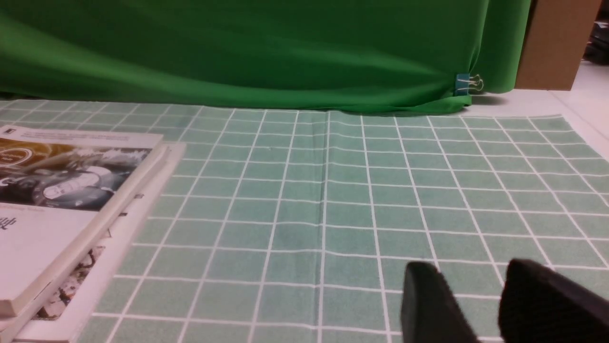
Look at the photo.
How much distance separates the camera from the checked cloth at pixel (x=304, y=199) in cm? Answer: 43.5
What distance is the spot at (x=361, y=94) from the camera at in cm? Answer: 63.8
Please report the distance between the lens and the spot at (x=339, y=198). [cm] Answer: 43.7
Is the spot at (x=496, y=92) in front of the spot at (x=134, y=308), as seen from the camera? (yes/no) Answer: no
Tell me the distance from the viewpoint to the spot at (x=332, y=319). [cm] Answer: 30.8
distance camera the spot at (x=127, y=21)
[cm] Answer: 60.6
